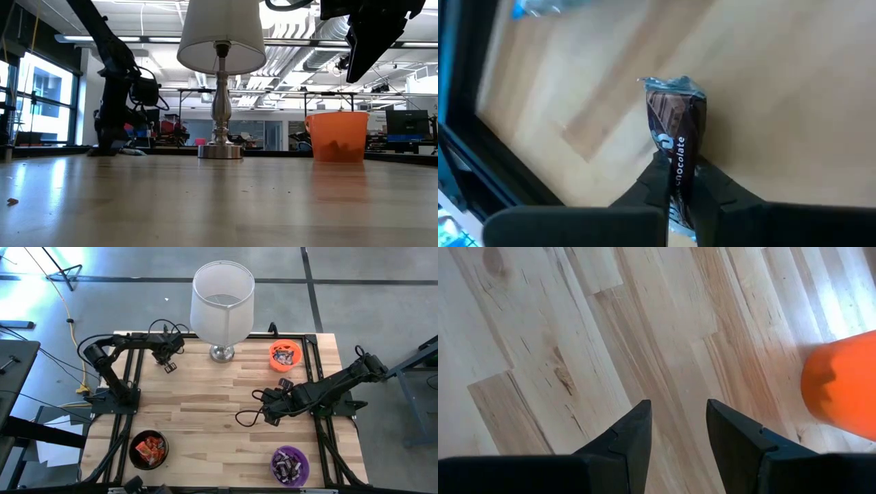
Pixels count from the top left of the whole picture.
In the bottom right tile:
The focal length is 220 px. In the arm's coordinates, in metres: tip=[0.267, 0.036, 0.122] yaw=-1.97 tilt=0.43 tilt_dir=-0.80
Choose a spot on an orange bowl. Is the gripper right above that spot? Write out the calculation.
Orange bowl: pixel (842, 387)
Spot straight below the gripper: (649, 391)
Offset right in the image ≈ 0.197 m
Offset up in the image ≈ 0.007 m
Image right, in the arm's axes = (cos(yaw), sin(yaw)) = (cos(-1.97), sin(-1.97)) = (-0.389, -0.921)
Image up, in the arm's axes = (-sin(yaw), cos(yaw)) = (0.921, -0.389)
Move = offset right * image right + offset up * image up = 0.197 * (-0.389, -0.921) + 0.007 * (0.921, -0.389) = (-0.070, -0.184) m
Target = tip + move = (0.267, 0.036) + (-0.070, -0.184) = (0.197, -0.148) m
Length of the move = sqrt((-0.070)^2 + (-0.184)^2) = 0.197 m
Lined up (within 0.02 m)? 0.197 >= 0.02, so no
